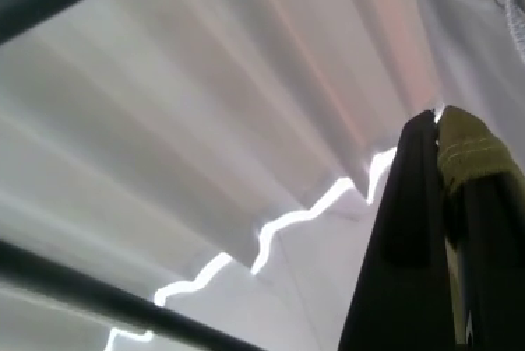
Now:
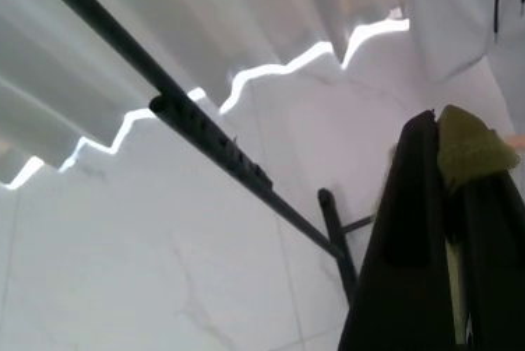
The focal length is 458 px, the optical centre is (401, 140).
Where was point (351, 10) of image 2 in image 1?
[366, 142]
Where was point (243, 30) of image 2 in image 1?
[263, 187]
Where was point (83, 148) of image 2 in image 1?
[116, 340]
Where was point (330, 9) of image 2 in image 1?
[344, 145]
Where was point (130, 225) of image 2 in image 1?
out of view
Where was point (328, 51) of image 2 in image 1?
[350, 186]
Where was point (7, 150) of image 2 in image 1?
out of view
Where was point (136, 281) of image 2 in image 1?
out of view
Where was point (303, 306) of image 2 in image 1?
out of view
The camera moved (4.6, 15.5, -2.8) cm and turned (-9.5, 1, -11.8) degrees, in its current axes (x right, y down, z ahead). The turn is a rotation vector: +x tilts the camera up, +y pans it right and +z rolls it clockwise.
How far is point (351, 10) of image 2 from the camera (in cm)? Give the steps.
In image 1: (366, 142)
Lens distortion: small
Without the rotation = (366, 142) rotated by (9.5, -1, 11.8) degrees = (366, 58)
Shift in y = 58 − 10 = 48 px
Pixels from centre = 58 − 140 = -82 px
Depth = (focal length × move down − pixels from centre × move ahead) / shift = (458 × 15.5 − (-82) × (-2.8)) / 48 = (7099 − 229.6) / 48 = 6869.4 / 48 = 143.1 cm
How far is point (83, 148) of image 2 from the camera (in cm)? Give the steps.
In image 1: (116, 340)
Lens distortion: small
Without the rotation = (116, 340) rotated by (9.5, -1, 11.8) degrees = (92, 198)
Shift in y = 198 − 148 = 50 px
Pixels from centre = 198 − 140 = 58 px
Depth = (focal length × move down − pixels from centre × move ahead) / shift = (458 × 15.5 − 58 × (-2.8)) / 50 = (7099 − (-162.4)) / 50 = 7261.4 / 50 = 145.2 cm
